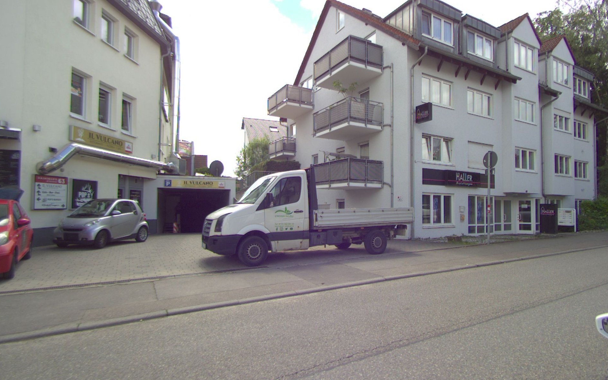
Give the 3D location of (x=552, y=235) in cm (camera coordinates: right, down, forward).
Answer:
(1040, 184, 1316)

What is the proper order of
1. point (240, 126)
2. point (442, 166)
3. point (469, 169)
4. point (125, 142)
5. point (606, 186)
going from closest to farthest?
point (125, 142), point (442, 166), point (469, 169), point (606, 186), point (240, 126)

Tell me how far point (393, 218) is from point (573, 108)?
68.6ft

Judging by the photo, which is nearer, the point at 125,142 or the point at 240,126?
the point at 125,142

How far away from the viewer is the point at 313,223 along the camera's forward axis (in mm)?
8040

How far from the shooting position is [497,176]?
16.9 meters

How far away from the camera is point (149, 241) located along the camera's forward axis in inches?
425

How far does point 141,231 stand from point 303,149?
12406mm

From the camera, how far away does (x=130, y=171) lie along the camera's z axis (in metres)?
14.2

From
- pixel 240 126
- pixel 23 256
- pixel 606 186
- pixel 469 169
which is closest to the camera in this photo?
pixel 23 256

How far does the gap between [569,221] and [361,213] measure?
599 inches

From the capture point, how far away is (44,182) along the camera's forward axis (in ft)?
33.2

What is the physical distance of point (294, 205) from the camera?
7.91 m

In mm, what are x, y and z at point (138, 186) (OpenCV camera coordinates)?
(-8135, -163, 15559)

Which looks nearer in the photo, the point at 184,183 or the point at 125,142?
the point at 125,142

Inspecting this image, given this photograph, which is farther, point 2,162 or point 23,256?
point 2,162

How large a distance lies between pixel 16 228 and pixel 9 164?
3.89 m

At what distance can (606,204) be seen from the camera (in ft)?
60.3

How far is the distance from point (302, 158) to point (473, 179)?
1053 centimetres

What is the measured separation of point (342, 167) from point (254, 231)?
23.7ft

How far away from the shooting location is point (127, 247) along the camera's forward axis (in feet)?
30.2

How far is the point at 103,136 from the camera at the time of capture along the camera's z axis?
12.4m

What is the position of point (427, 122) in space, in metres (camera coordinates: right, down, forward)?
(5.64, -2.97, 14.38)
